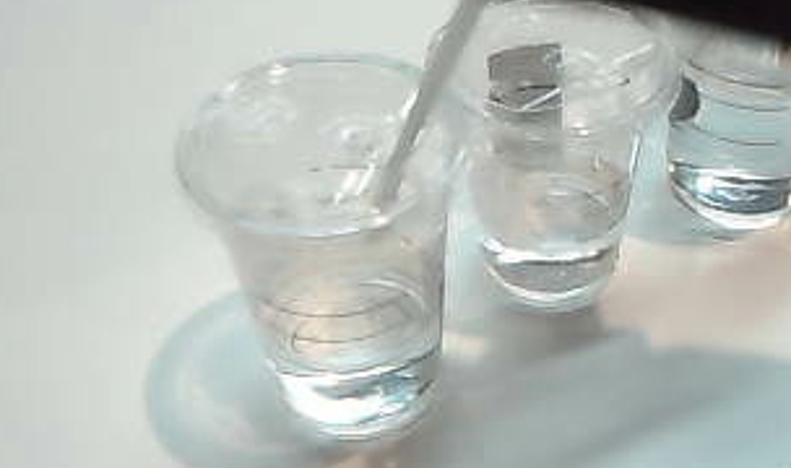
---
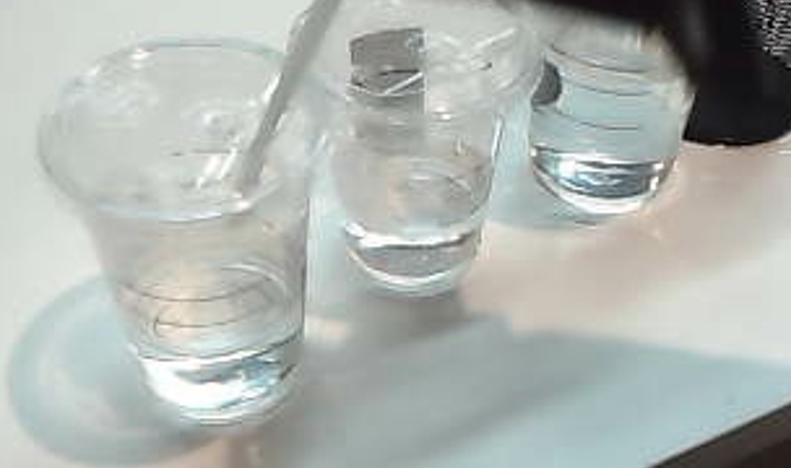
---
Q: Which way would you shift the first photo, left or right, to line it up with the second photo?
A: Left.
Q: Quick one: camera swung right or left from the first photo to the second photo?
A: Right.
